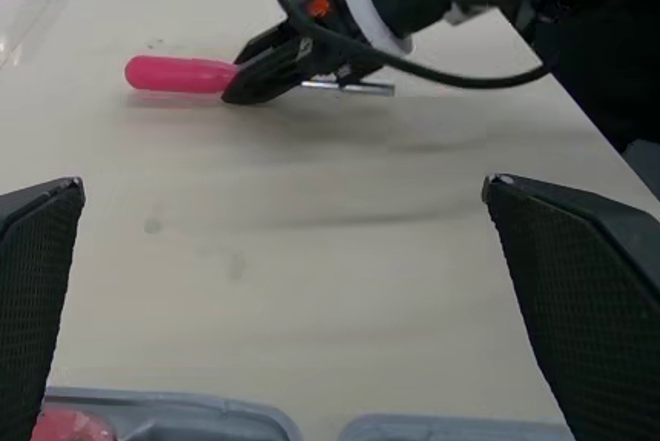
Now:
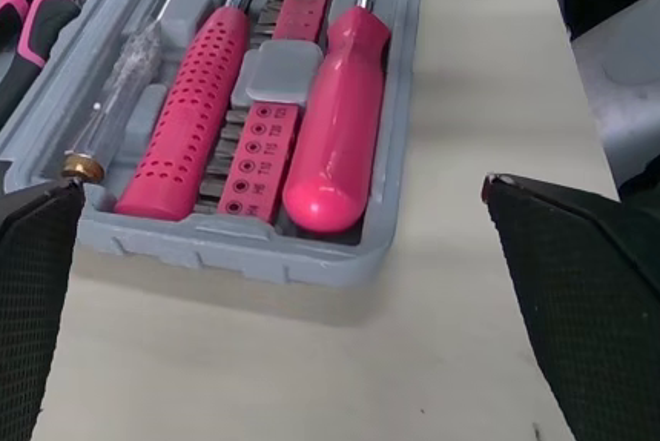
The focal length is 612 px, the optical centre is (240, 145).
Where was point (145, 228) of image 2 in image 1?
out of view
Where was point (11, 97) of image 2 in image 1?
out of view
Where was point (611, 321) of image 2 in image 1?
on the gripper
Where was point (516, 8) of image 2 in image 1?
out of view
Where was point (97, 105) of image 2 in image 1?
out of view
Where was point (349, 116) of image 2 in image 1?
out of view
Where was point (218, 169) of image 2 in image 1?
out of view
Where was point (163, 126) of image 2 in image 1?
out of view
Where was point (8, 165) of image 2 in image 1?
out of view
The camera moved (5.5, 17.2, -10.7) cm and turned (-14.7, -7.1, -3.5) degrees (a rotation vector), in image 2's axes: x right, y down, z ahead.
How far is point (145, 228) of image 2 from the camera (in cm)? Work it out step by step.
Same point in image 1: out of view, so can't triangulate
Estimated depth ≈ 16.8 cm
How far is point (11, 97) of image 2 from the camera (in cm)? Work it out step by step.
Same point in image 1: out of view, so can't triangulate
Estimated depth ≈ 21.3 cm
